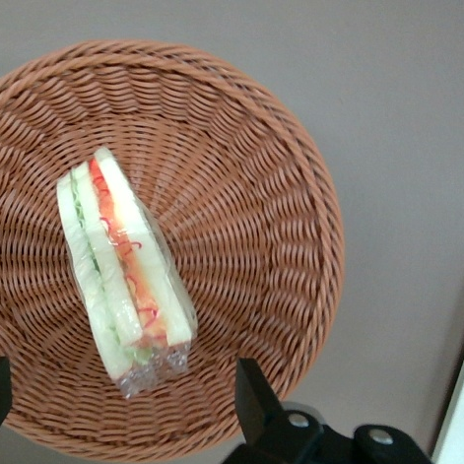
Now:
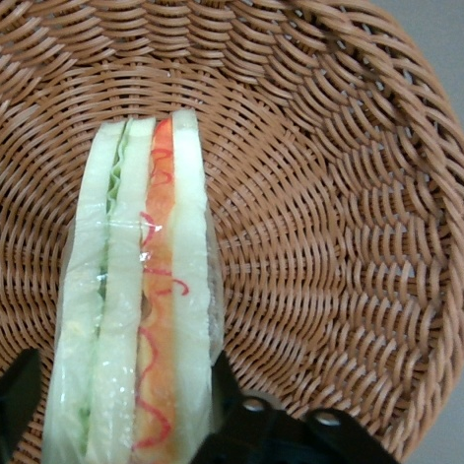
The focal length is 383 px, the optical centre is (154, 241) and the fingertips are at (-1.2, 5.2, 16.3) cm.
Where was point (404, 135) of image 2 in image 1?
[276, 140]
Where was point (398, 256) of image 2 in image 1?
[293, 214]
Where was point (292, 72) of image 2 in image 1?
[204, 111]
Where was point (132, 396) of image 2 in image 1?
[133, 309]
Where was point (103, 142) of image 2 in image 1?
[63, 190]
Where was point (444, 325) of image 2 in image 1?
[324, 256]
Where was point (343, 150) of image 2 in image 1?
[247, 155]
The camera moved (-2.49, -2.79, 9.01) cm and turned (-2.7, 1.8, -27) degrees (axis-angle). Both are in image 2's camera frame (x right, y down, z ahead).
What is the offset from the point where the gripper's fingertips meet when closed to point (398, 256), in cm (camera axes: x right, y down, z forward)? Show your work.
In image 1: (293, 214)
Lens distortion: small
Corrected for the turn = (293, 214) rotated by (2.7, -1.8, 27) degrees = (281, 260)
Shift in x = 281 − 398 = -117 px
Pixels from centre = 281 − 154 = 127 px
Depth = (focal length × move right − pixels from centre × move ahead) / shift = (383 × (-2.49) − 127 × 9.01) / (-117) = (-953.67 − 1144.27) / (-117) = -2097.94 / (-117) = 17.9 cm
Right of the camera = (x − centre x) × depth / focal length = (398 − 154) × 17.9 / 383 = 11.4 cm
Down from the camera = (y − centre y) × depth / focal length = (256 − 241) × 17.9 / 383 = 0.7 cm
From the fingertips = (right, down, depth) − fingertips = (11.4, 0.7, 17.9) − (-1.2, 5.2, 16.3) = (12.6, -4.5, 1.6) cm
Between the fingers? no
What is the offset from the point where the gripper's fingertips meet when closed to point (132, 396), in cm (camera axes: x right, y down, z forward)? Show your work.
In image 1: (133, 309)
Lens distortion: small
Corrected for the turn = (133, 309) rotated by (2.7, -1.8, 27) degrees = (97, 272)
Shift in y = 272 − 396 = -124 px
Pixels from centre = 272 − 241 = 31 px
Depth = (focal length × move down − pixels from centre × move ahead) / shift = (383 × (-2.79) − 31 × 9.01) / (-124) = (-1068.57 − 279.31) / (-124) = -1347.88 / (-124) = 10.9 cm
Right of the camera = (x − centre x) × depth / focal length = (132 − 154) × 10.9 / 383 = -0.6 cm
Down from the camera = (y − centre y) × depth / focal length = (396 − 241) × 10.9 / 383 = 4.4 cm
From the fingertips = (right, down, depth) − fingertips = (-0.6, 4.4, 10.9) − (-1.2, 5.2, 16.3) = (0.6, -0.8, -5.4) cm
Between the fingers? no
